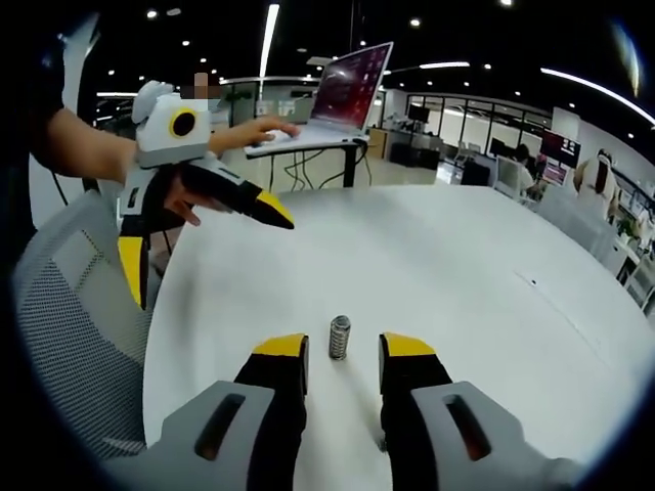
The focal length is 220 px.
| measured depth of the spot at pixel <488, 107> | 3.696 metres |
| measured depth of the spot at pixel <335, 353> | 0.181 metres |
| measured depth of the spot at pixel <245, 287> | 0.255 metres |
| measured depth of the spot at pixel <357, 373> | 0.173 metres |
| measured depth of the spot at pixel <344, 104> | 0.467 metres |
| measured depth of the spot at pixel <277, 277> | 0.277 metres |
